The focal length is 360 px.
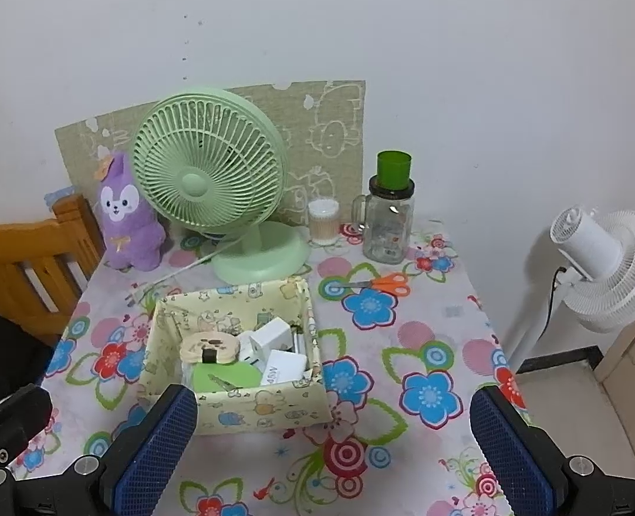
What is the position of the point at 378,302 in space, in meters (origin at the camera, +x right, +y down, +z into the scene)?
(0.093, 0.066, 0.541)

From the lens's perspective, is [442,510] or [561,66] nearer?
[442,510]

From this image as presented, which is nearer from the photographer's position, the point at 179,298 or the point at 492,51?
the point at 179,298

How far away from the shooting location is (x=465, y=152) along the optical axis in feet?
2.095

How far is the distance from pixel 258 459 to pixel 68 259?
0.682m

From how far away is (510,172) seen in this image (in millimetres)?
664

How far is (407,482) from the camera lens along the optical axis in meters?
0.322

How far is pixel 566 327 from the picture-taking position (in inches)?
41.54

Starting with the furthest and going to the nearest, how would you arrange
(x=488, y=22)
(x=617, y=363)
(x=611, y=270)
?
(x=617, y=363)
(x=611, y=270)
(x=488, y=22)

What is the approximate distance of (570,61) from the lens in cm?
50.7

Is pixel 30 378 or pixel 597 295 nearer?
pixel 597 295

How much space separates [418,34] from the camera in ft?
1.653

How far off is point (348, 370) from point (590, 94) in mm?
738

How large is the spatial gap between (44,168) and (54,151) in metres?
0.051

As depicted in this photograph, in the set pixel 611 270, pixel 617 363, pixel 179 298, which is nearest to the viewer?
pixel 179 298

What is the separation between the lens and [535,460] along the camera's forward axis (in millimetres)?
66

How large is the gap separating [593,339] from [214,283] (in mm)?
1393

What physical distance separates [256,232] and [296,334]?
0.211 m

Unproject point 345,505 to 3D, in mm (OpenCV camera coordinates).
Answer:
(27, 254, 308)

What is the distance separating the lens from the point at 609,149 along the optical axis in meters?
0.617

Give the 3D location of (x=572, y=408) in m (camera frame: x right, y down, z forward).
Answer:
(0.970, 0.551, 1.033)

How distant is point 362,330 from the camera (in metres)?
0.498

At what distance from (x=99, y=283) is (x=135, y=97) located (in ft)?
1.161
